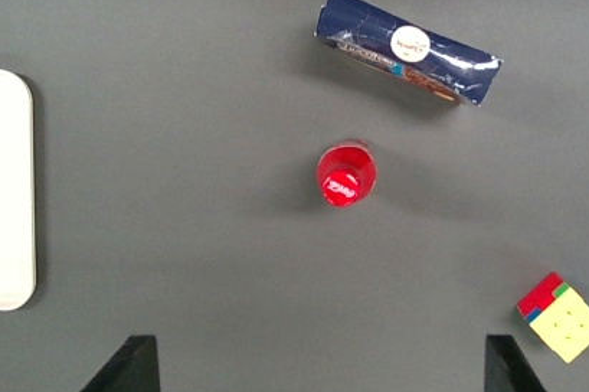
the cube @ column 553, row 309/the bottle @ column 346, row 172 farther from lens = The cube.
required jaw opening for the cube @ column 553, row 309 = 7.4 centimeters.
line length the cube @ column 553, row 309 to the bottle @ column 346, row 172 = 27.4 centimeters.
